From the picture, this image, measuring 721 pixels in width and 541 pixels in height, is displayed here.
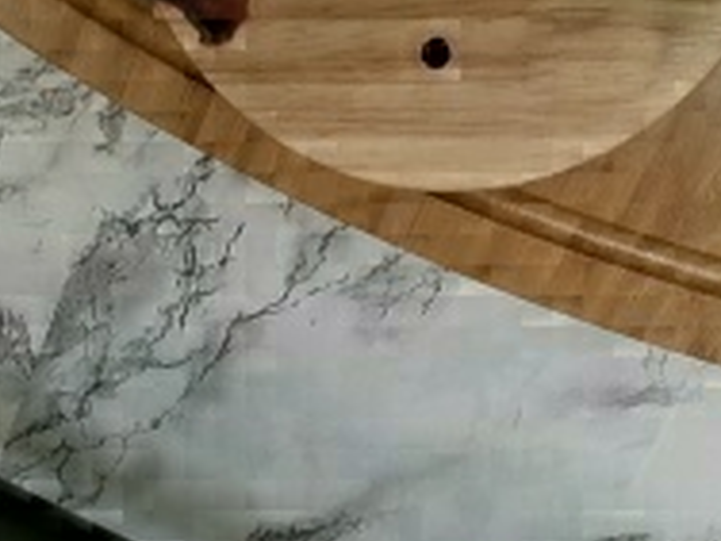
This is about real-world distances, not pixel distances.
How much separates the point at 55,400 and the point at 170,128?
0.094m

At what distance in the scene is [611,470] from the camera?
32.0 centimetres

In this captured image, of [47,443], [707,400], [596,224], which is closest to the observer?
[596,224]

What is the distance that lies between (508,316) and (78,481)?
0.441 feet

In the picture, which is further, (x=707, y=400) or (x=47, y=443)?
(x=47, y=443)

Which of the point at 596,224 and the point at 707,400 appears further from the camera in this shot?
the point at 707,400

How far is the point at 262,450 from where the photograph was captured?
0.333 meters

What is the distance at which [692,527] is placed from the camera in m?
0.321

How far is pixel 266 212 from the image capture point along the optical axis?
0.315 metres

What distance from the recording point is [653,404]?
314 mm

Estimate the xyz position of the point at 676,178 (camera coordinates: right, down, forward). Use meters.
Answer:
(0.074, -0.022, 0.279)

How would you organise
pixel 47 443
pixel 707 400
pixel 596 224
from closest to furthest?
pixel 596 224, pixel 707 400, pixel 47 443

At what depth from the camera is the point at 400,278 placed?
1.031 ft

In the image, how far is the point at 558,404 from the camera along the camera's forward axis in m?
0.317

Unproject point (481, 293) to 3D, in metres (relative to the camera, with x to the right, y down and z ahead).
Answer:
(0.032, 0.006, 0.312)

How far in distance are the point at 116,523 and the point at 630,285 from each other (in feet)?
0.538

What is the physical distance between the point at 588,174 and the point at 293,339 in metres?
0.093

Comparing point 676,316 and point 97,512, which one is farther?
point 97,512

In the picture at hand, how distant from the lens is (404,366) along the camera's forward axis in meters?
0.321

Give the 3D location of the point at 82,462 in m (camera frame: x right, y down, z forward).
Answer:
(-0.081, 0.056, 0.342)

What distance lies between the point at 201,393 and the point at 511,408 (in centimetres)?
8.6

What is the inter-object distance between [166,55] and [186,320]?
7.6cm

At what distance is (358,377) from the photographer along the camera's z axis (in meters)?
0.323
